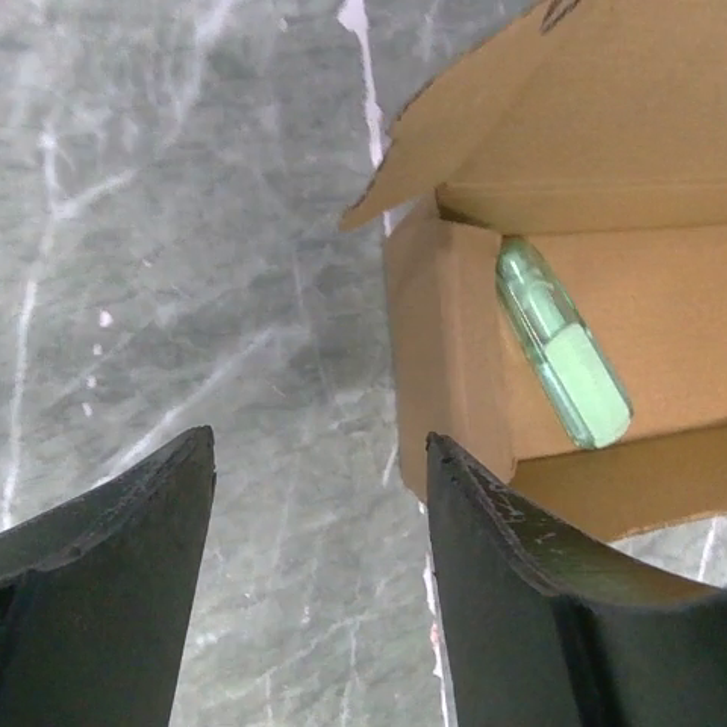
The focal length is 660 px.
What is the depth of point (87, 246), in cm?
20.9
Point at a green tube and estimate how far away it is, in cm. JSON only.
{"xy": [565, 346], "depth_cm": 24.2}
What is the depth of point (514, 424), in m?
0.256
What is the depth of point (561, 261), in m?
0.257
